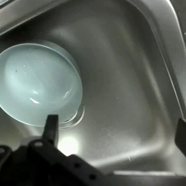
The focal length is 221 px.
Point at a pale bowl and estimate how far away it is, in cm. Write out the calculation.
Location: (33, 82)
Edges: (31, 43), (40, 127)
Apparent size = √((40 − 31)² + (127 − 43)²) = 84 px
Physical size ≈ 17.1 cm
Depth = focal length × physical size / apparent size = 221 × 17.1 / 84 = 45.0 cm
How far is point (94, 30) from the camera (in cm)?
41.2
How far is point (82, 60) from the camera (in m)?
0.445
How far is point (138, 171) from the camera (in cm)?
52.7
